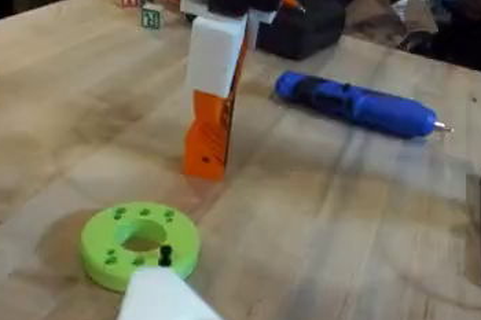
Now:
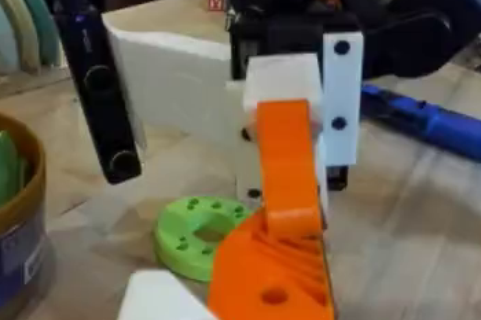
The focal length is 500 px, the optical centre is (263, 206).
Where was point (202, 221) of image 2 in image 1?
[131, 231]
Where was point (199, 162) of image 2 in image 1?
[125, 168]
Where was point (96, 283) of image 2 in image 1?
[21, 310]
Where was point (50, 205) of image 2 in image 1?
out of view
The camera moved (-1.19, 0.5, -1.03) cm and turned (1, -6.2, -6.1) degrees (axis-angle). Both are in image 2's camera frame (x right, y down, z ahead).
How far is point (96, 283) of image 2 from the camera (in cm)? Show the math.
Match in image 1: (21, 310)
Lens distortion: small
Corrected for the turn = (21, 310) rotated by (-1, 6.2, 6.1) degrees = (74, 292)
Parallax in x = 74 - 96 = -22 px
Pixels from centre = 74 - 263 = -189 px
Depth = (focal length * move right - pixels from centre * move ahead) / parallax = (500 * (-1.19) - (-189) * (-1.03)) / (-22) = (-595 - 194.67) / (-22) = -789.67 / (-22) = 35.9 cm
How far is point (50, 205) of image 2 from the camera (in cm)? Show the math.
Match in image 1: out of view, so can't triangulate
Depth by eye ~ 41.4 cm
